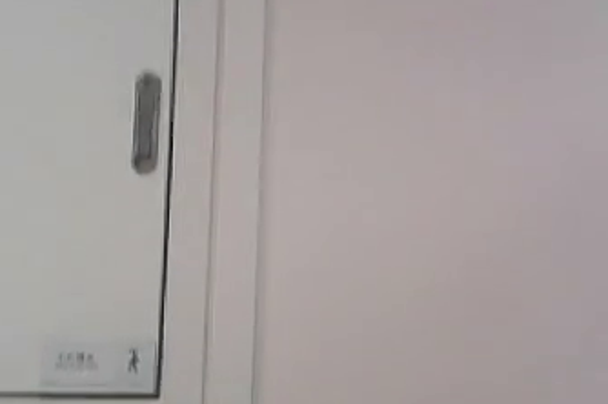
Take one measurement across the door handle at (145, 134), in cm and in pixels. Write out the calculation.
True size ≈ 11.4 cm
Endpoints: (143, 174), (149, 72)
Size in pixels = √((149 − 143)² + (174 − 72)²) = 102 px
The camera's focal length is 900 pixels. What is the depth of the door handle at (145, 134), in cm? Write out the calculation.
Depth = focal length × true size / size in pixels = 900 × 11.4 / 102 = 100.6 cm
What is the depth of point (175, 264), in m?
1.008
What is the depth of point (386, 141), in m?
1.049
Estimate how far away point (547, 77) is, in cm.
107.4
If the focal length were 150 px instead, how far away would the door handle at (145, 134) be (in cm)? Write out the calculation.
Depth = focal length × true size / size in pixels = 150 × 11.4 / 102 = 16.8 cm
